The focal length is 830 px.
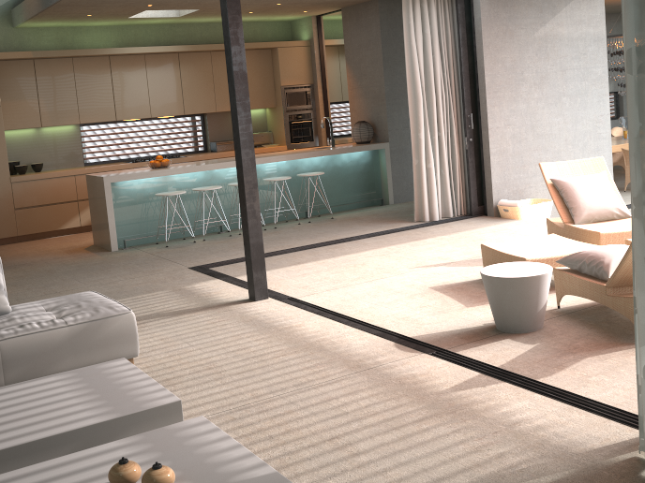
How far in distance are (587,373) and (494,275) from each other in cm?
99

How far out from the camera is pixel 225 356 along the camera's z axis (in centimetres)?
546

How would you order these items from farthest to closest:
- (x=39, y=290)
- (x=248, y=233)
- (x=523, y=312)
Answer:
(x=39, y=290) > (x=248, y=233) > (x=523, y=312)

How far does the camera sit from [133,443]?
3538 millimetres

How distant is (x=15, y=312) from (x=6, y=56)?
6685mm

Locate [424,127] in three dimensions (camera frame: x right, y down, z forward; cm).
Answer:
(124, -139, 999)

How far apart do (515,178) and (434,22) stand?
2.18 meters

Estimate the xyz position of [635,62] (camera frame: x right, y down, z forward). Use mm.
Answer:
(1174, -673, 3027)

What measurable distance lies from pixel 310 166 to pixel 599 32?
4296mm

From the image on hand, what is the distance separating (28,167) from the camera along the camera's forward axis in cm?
1199

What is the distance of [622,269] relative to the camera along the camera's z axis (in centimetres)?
508

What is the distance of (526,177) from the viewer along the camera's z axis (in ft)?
34.0

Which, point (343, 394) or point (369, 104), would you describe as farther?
point (369, 104)

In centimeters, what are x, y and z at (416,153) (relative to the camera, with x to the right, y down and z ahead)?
(115, -108, 1003)

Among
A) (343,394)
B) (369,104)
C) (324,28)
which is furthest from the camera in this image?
(324,28)

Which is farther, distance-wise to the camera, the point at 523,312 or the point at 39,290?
the point at 39,290

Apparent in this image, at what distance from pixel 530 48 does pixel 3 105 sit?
7.07 meters

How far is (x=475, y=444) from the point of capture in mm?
3782

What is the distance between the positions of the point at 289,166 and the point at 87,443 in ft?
25.4

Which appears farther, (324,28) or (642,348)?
(324,28)

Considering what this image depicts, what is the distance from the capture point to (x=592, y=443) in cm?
367

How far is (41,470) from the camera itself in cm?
336

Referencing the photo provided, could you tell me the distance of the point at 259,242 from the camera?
6817mm
